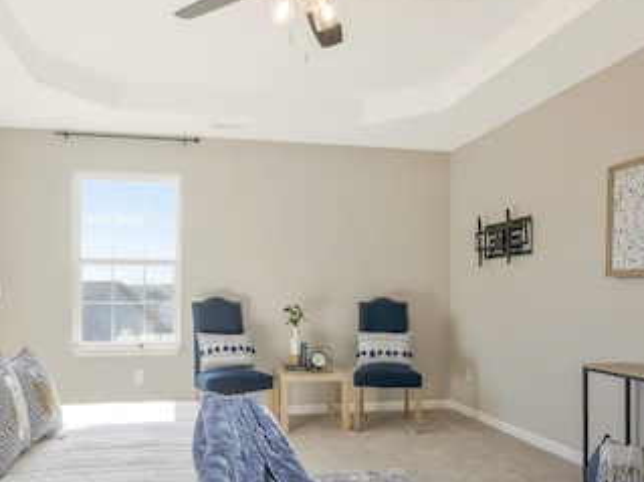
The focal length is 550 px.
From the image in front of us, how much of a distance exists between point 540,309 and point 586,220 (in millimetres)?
760

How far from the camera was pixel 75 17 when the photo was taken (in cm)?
327

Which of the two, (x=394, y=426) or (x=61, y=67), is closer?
(x=61, y=67)

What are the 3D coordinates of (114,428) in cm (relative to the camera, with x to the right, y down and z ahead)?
(-88, 80, 223)

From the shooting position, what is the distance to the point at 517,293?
448 cm

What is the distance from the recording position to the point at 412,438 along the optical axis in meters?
4.24

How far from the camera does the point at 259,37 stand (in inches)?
140

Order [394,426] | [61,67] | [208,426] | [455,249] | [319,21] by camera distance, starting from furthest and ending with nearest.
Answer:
[455,249] > [394,426] > [61,67] > [319,21] > [208,426]

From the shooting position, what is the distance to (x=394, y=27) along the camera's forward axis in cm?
348

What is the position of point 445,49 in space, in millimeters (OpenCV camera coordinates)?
(789, -1239, 3818)

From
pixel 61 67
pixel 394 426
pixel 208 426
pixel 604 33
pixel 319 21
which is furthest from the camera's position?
pixel 394 426

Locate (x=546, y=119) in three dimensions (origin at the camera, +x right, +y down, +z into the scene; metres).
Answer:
(1.62, -0.86, 4.26)

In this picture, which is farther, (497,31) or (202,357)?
(202,357)

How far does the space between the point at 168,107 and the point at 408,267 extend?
2627 millimetres

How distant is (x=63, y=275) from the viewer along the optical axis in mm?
4697

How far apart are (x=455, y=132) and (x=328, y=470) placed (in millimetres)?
3061

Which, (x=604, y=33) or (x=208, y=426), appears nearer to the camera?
(x=208, y=426)

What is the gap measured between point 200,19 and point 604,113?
2555 millimetres

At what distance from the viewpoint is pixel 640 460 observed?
2896 millimetres

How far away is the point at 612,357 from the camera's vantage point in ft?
11.4

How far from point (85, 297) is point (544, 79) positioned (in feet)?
13.1

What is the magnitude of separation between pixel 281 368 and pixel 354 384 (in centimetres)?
69

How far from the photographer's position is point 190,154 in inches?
199
